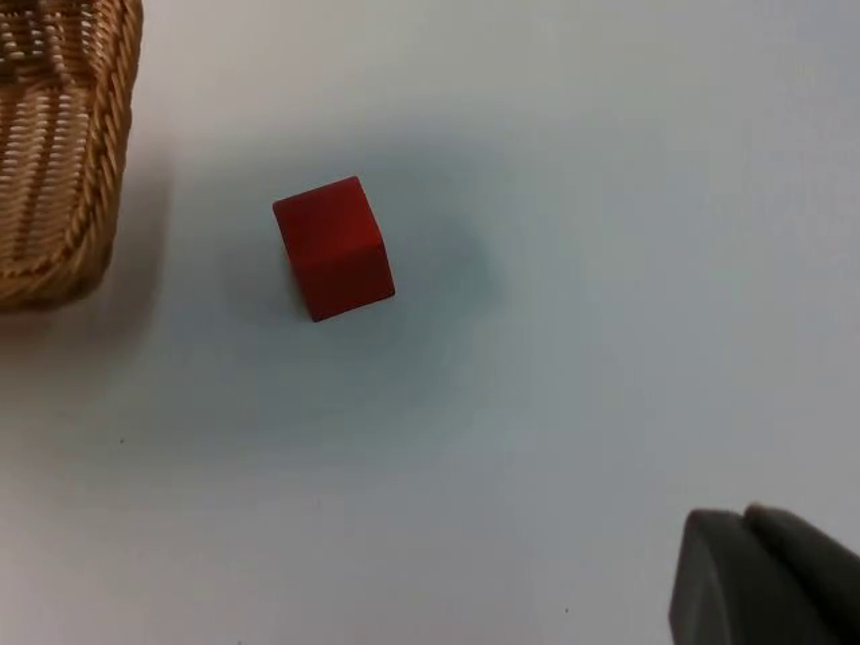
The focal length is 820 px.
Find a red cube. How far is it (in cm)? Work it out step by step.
Position in the image: (329, 231)
Edge pixels: (316, 190), (355, 307)
Size in pixels = √((355 − 316)² + (307 − 190)²) = 123 px
True size ≈ 6.6 cm
Distance from the camera = focal length × true size / size in pixels = 820 × 6.6 / 123 = 44.0 cm
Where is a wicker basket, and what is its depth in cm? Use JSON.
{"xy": [70, 53], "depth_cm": 50.3}
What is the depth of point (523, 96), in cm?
52.7
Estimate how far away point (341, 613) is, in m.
0.366
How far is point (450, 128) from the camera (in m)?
0.519
